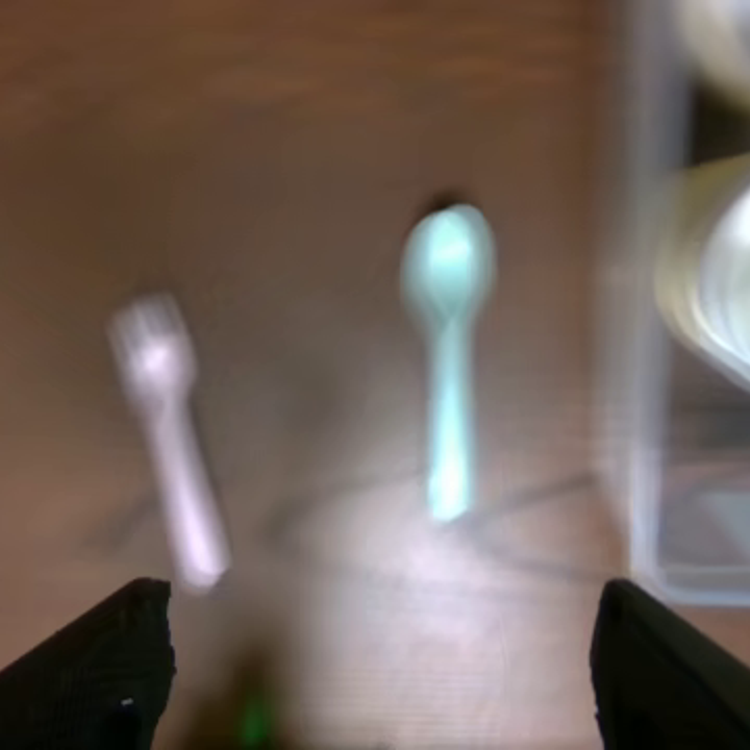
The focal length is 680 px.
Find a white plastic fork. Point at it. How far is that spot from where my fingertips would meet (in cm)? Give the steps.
Where the fingertips would meet: pixel (365, 614), depth ≈ 9.5 cm
White plastic fork: pixel (151, 342), depth ≈ 33.8 cm
Forward = object depth - fingertip depth = 33.8 - 9.5 = 24.3 cm
Right of the fingertips ≈ -11.0 cm
Down from the fingertips ≈ -5.0 cm
Straight-line distance = √(forward² + right² + down²) = √(24.3² + (-11.0)² + (-5.0)²) = 27.1 cm
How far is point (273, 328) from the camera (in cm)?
33.8
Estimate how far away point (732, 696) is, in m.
0.06
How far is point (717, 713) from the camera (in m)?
0.06
